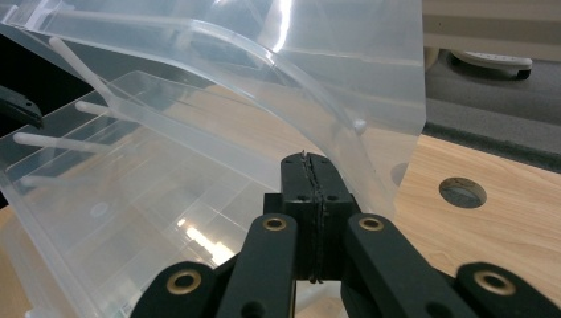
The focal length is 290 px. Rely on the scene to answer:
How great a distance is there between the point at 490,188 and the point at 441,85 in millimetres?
1460

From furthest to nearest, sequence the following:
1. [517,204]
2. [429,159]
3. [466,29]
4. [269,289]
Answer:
[466,29] → [429,159] → [517,204] → [269,289]

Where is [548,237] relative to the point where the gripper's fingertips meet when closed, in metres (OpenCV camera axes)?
(0.260, 0.073, 0.174)

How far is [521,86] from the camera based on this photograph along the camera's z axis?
1.439 m

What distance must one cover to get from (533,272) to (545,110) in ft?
4.711

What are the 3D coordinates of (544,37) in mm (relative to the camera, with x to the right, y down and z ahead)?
(911, -416, 987)

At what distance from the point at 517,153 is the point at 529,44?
0.409 m

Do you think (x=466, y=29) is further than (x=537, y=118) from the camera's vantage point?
No

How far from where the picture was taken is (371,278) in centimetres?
6.1

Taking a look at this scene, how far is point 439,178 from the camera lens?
0.366 m

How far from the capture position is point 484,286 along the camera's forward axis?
5.6 cm

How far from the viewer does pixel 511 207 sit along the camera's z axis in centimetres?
31.9

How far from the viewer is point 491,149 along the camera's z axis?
118.2 cm

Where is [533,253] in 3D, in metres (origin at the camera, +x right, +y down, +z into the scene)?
(0.247, 0.092, 0.278)

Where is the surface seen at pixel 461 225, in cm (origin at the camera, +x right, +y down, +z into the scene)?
(19.8, 7.3, 31.2)

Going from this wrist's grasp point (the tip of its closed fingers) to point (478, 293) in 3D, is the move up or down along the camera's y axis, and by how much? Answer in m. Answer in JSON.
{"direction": "down", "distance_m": 0.019}

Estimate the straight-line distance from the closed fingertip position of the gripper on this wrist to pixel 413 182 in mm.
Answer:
304

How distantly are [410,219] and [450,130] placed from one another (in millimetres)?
1178

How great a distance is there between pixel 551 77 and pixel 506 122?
0.473 meters

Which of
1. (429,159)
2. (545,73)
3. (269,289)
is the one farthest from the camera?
(545,73)

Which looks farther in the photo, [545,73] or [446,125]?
[545,73]

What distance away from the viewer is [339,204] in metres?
0.081

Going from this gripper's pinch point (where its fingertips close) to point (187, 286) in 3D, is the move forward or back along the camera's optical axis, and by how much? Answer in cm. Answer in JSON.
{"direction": "back", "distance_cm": 5.4}

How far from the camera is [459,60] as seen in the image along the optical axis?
173.4 cm

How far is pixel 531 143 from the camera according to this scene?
116.3cm

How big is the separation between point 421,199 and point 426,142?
11.1 centimetres

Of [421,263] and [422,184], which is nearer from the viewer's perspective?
[421,263]
